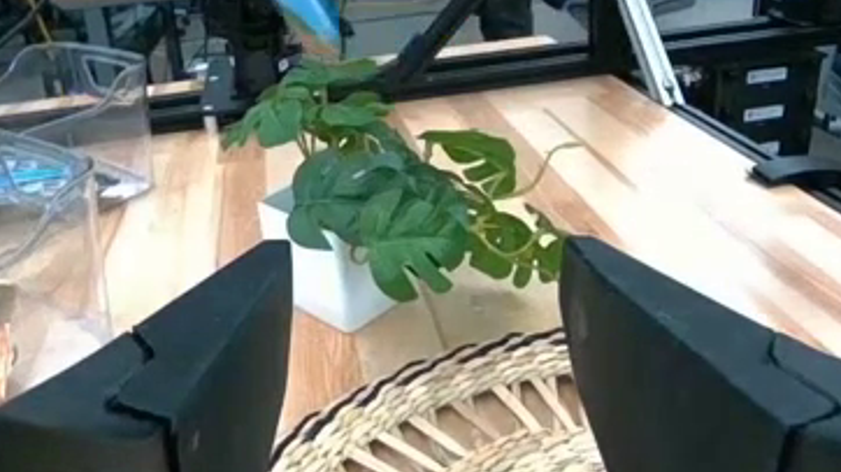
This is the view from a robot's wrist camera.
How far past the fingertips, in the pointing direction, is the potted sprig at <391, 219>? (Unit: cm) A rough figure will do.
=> 21
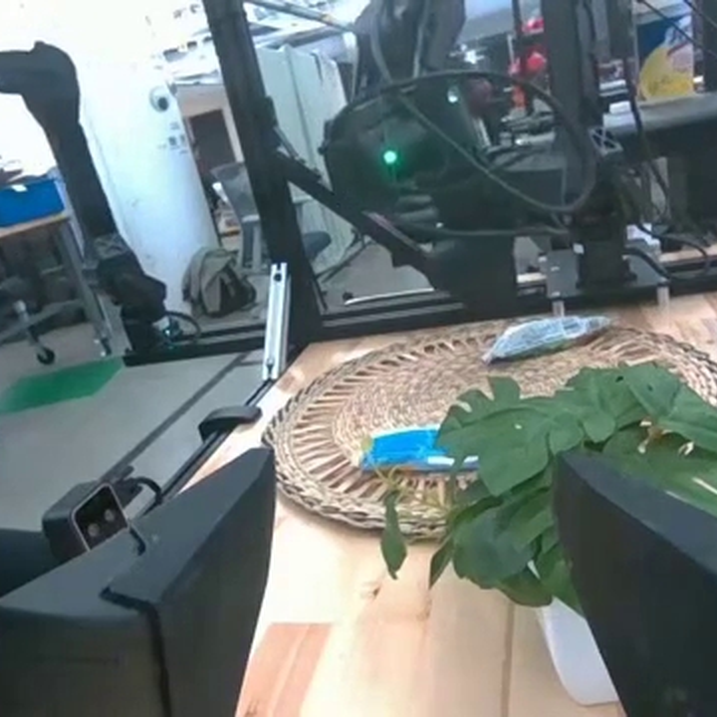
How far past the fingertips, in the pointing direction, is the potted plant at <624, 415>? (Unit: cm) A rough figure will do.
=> 12
